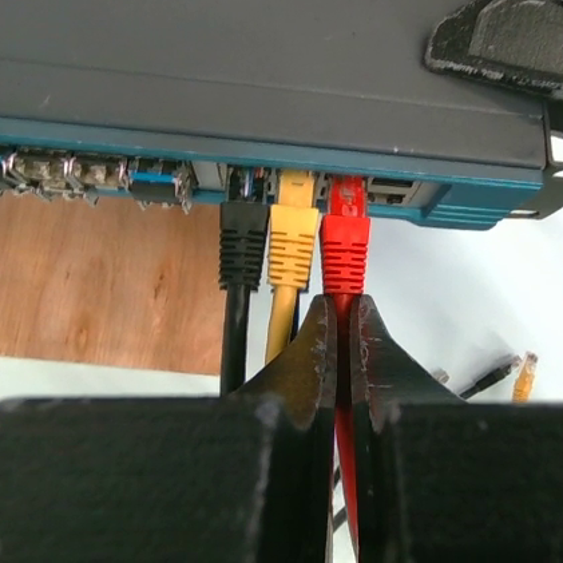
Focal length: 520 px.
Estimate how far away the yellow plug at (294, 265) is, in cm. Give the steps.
True size ≈ 1.2 cm
Edges: (268, 265), (311, 266)
Apparent size = √((311 - 268)² + (266 - 265)²) = 43 px
Depth = focal length × true size / apparent size = 520 × 1.2 / 43 = 14.5 cm
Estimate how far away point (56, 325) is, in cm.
39.5
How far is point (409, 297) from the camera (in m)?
0.440
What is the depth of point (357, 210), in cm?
14.9
